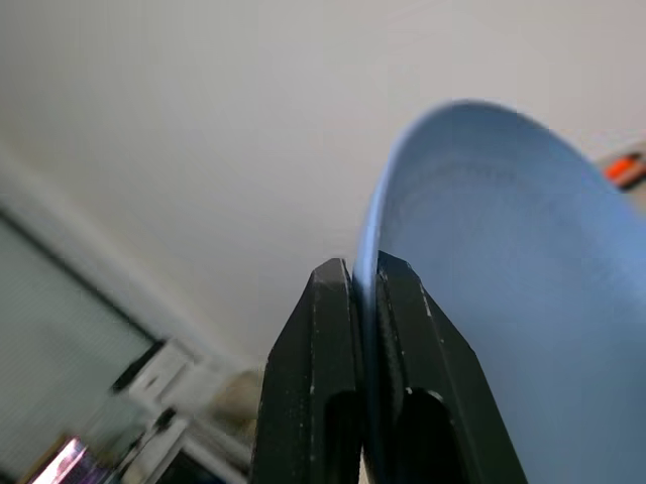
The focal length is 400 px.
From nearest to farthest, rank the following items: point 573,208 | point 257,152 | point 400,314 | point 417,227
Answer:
point 400,314 < point 417,227 < point 573,208 < point 257,152

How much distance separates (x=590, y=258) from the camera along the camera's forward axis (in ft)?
0.607

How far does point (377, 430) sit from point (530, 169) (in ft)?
0.483

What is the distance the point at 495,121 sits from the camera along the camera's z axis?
153 mm

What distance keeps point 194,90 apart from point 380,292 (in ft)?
3.012

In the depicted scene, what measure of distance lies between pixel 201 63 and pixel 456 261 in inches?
33.42

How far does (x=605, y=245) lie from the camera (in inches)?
7.33

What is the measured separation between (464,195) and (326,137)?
71.2 centimetres

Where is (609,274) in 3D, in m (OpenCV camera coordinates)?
(0.136, 0.016, 0.185)

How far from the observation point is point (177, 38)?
82.8cm

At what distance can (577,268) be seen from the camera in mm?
181

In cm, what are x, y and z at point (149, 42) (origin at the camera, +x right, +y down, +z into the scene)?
(-36.1, -42.8, 84.9)

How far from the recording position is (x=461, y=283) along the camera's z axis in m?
0.143

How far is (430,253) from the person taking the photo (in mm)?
136

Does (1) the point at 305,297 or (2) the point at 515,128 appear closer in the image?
(1) the point at 305,297

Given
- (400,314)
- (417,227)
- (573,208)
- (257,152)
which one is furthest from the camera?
(257,152)

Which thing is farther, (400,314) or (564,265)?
(564,265)

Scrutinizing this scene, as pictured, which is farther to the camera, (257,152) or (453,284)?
(257,152)

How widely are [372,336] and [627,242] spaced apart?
17.4cm

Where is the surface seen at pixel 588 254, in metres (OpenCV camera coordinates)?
(0.127, 0.006, 0.185)

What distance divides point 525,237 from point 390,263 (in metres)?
0.115

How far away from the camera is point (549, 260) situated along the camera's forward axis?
175mm

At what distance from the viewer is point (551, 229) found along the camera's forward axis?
17.9 cm
